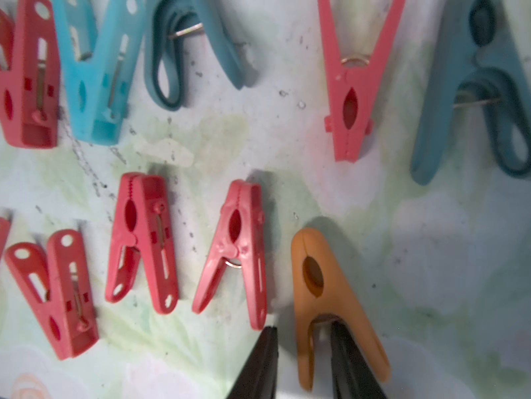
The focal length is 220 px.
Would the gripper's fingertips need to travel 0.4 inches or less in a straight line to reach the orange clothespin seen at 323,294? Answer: no
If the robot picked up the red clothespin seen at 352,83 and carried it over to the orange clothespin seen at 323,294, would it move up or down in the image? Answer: down
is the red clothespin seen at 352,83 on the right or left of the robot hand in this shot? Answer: right
